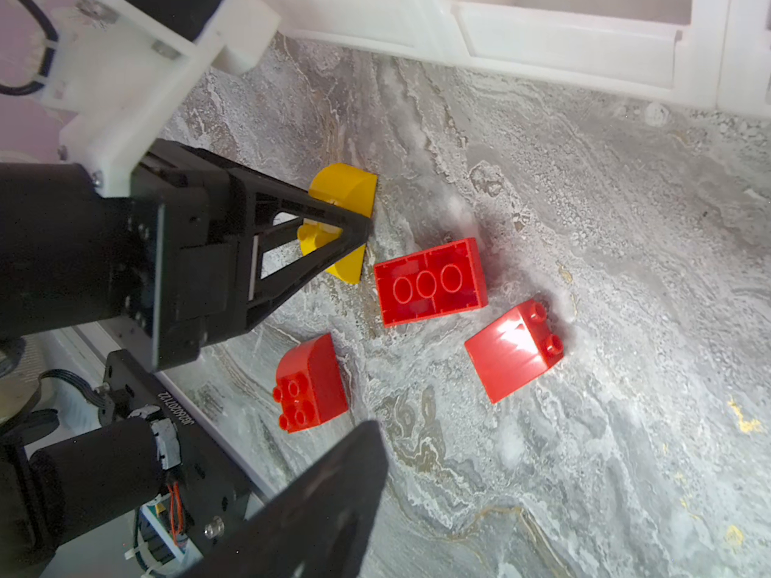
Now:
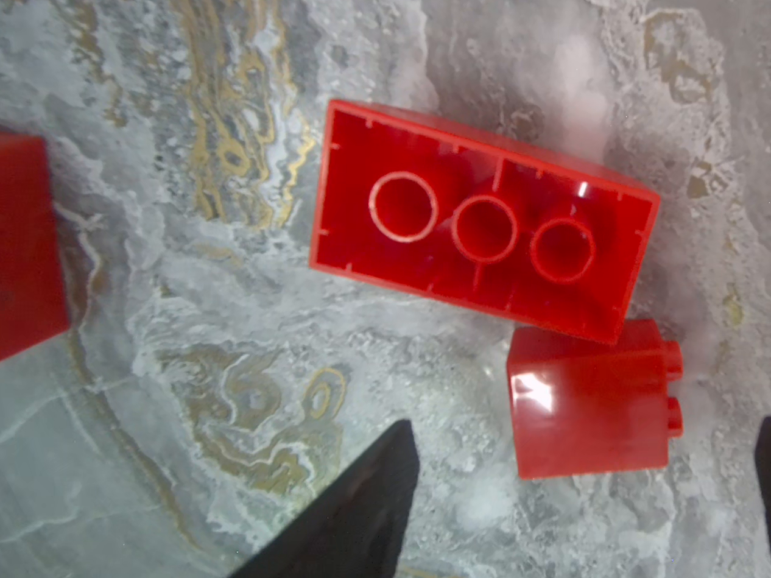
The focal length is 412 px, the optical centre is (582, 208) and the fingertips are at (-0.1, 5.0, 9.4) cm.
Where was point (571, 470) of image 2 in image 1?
[509, 392]
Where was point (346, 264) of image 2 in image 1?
[393, 320]
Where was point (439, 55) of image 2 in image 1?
[415, 232]
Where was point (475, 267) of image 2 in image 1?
[431, 301]
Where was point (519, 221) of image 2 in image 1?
[434, 274]
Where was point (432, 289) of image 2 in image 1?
[416, 315]
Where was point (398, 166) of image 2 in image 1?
[397, 276]
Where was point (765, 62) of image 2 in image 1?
[515, 160]
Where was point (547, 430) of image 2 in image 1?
[490, 371]
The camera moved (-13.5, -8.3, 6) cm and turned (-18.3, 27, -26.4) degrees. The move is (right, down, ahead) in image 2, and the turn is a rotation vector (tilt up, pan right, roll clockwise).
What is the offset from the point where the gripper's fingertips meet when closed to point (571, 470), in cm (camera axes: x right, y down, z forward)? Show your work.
Same point in image 1: (509, 392)
Lens distortion: small
Corrected for the turn = (509, 392) rotated by (18.3, -27, 26.4) degrees = (229, 170)
Disparity in x = 229 - 571 = -342 px
Pixels from centre = 229 - 582 = -353 px
Depth = (focal length × move right - pixels from centre × move ahead) / disparity = (412 × (-13.5) - (-353) × 6) / (-342) = (-5562 - (-2118)) / (-342) = -3444 / (-342) = 10.1 cm
Right of the camera ≈ -0.3 cm
Down from the camera ≈ 6.0 cm
From the fingertips = (right, down, depth) - fingertips = (-0.3, 6.0, 10.1) - (-0.1, 5.0, 9.4) = (-0.2, 1.0, 0.7) cm
Between the fingers? maybe
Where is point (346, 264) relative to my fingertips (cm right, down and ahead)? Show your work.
Same point in image 1: (393, 320)
Lens distortion: small
Corrected for the turn = (393, 320) rotated by (18.3, -27, 26.4) degrees = (52, 7)
Disparity in x = 52 - 346 = -294 px
Pixels from centre = 52 - 582 = -530 px
Depth = (focal length × move right - pixels from centre × move ahead) / disparity = (412 × (-13.5) - (-530) × 6) / (-294) = (-5562 - (-3180)) / (-294) = -2382 / (-294) = 8.1 cm
Right of the camera = (x - centre x) × depth / focal length = (346 - 582) × 8.1 / 412 = -4.6 cm
Down from the camera = (y - centre y) × depth / focal length = (264 - 208) × 8.1 / 412 = 1.1 cm
From the fingertips = (right, down, depth) - fingertips = (-4.6, 1.1, 8.1) - (-0.1, 5.0, 9.4) = (-4.5, -3.9, -1.3) cm
Between the fingers? no
